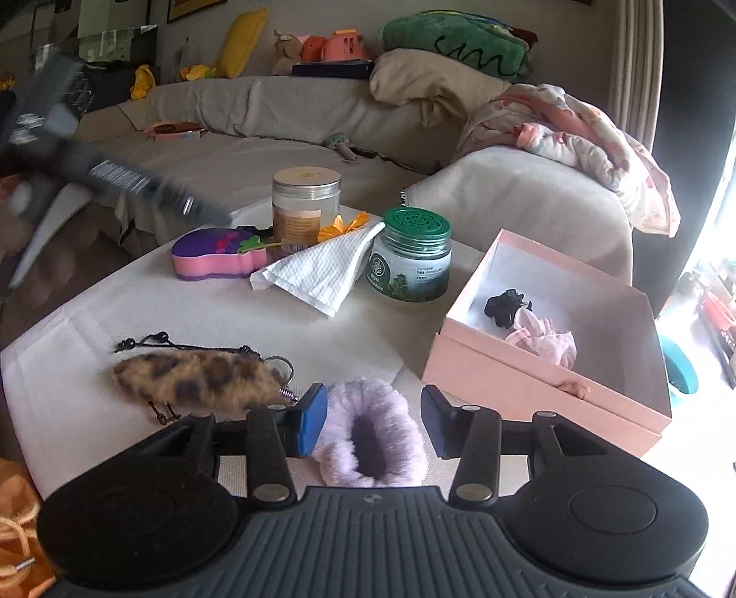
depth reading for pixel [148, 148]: 110.9 cm
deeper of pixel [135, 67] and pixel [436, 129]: pixel [135, 67]
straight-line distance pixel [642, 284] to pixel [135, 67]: 295.4 cm
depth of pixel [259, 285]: 34.3 cm
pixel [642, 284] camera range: 78.6 cm
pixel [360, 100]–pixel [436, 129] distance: 29.8 cm
